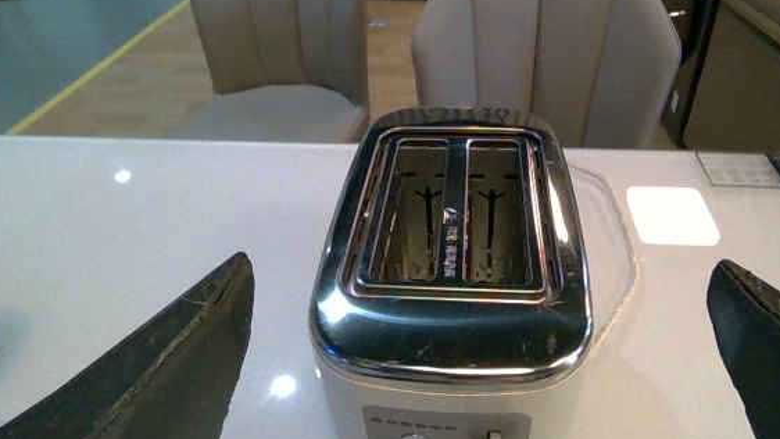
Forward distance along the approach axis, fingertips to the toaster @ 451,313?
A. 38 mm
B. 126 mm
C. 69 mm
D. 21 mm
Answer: B.
